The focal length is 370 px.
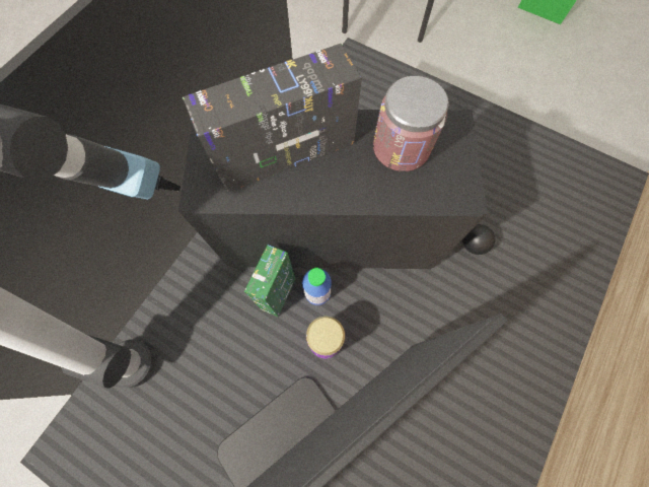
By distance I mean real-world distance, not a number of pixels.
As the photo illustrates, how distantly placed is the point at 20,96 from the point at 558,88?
203.2 centimetres

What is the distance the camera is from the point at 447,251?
0.687m

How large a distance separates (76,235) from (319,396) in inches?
24.24

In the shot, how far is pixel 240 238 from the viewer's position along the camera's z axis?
0.640 metres

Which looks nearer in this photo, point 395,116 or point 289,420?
point 395,116

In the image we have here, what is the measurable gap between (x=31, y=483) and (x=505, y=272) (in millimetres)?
1589

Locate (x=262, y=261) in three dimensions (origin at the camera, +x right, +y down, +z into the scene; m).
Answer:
(-0.104, 0.029, 0.620)

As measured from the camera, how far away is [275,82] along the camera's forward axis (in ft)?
1.467

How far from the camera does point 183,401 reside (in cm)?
71.6

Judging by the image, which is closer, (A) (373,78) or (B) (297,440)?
(B) (297,440)

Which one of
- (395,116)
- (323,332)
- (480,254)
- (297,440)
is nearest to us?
(395,116)

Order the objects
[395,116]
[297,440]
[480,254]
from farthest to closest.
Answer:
[480,254] → [297,440] → [395,116]

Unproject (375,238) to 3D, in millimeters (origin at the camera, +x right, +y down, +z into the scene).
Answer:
(87, -8, 631)

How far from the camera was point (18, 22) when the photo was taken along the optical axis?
1908 millimetres

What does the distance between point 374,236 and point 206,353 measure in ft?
1.354

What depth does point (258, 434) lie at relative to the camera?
68.7cm

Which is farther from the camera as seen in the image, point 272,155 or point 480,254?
point 480,254

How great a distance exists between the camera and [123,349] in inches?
24.15

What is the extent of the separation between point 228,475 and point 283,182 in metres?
0.528

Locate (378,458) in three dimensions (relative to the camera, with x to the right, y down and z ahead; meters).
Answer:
(0.099, 0.392, 0.683)

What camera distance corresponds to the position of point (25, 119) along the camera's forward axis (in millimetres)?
361

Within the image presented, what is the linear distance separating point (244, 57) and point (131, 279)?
0.693 metres

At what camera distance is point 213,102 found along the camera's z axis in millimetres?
437
